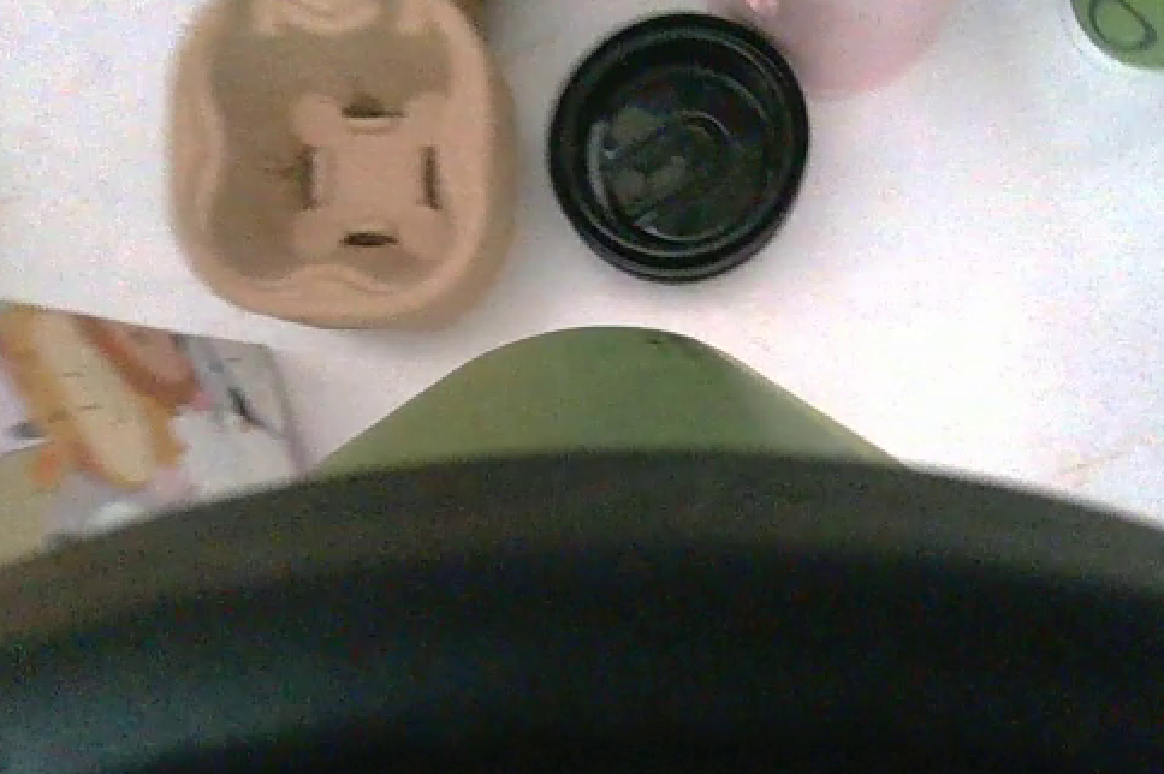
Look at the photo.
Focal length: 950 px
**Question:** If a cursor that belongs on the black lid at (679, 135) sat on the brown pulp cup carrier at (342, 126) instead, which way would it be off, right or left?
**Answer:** Left

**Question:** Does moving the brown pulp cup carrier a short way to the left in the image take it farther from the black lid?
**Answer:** Yes

